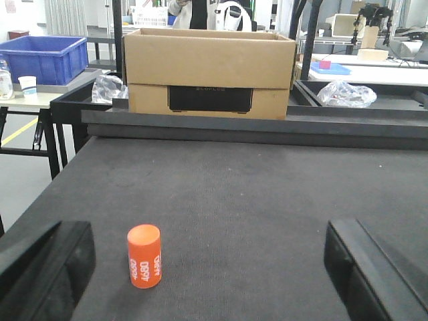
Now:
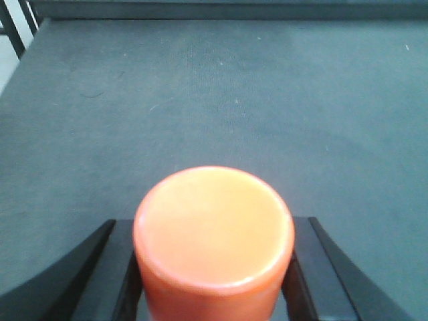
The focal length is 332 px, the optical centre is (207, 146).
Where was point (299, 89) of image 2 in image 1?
[293, 189]
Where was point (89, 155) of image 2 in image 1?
[119, 225]
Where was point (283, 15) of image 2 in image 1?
[279, 141]
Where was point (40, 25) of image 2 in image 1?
[88, 140]
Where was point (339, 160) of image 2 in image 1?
hidden
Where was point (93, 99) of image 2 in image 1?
[125, 188]
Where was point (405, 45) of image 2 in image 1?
[379, 165]
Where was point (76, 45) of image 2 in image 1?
[115, 153]
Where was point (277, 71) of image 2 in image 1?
[275, 177]
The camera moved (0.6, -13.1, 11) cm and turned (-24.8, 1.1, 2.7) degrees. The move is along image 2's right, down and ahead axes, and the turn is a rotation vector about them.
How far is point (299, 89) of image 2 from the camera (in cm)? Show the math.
Same point in image 1: (293, 189)
Lens distortion: small
Corrected for the turn = (293, 189) rotated by (24.8, -1.1, -2.7) degrees = (288, 38)
Shift in y = 38 - 89 = -51 px
Pixels from centre = 38 - 146 = -108 px
Depth = (focal length × move down - pixels from centre × move ahead) / shift = (332 × (-13.1) - (-108) × 11) / (-51) = (-4349.2 - (-1188)) / (-51) = -3161.2 / (-51) = 62.0 cm
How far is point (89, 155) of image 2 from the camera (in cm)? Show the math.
Same point in image 1: (119, 225)
Lens distortion: small
Corrected for the turn = (119, 225) rotated by (24.8, -1.1, -2.7) degrees = (113, 83)
Shift in y = 83 - 155 = -72 px
Pixels from centre = 83 - 146 = -63 px
Depth = (focal length × move down - pixels from centre × move ahead) / shift = (332 × (-13.1) - (-63) × 11) / (-72) = (-4349.2 - (-693)) / (-72) = -3656.2 / (-72) = 50.8 cm
